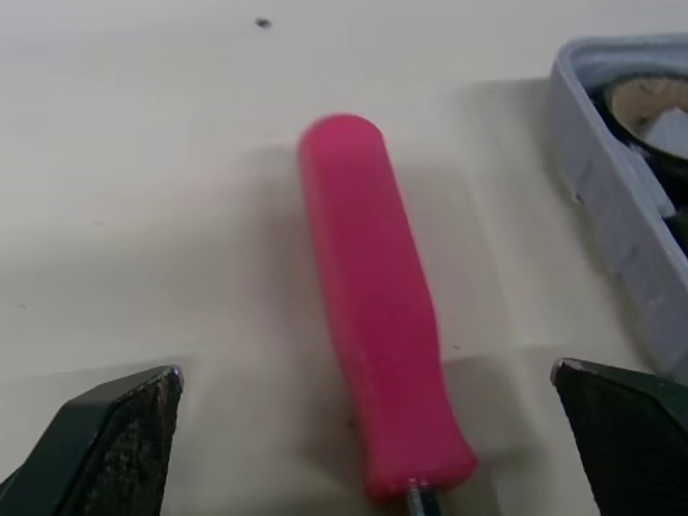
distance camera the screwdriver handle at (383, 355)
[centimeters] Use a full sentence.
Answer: Along the camera's viewing axis, the screwdriver handle at (383, 355) is 10.0 cm out.
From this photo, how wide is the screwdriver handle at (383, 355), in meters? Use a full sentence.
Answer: The breadth of the screwdriver handle at (383, 355) is about 0.020 m.
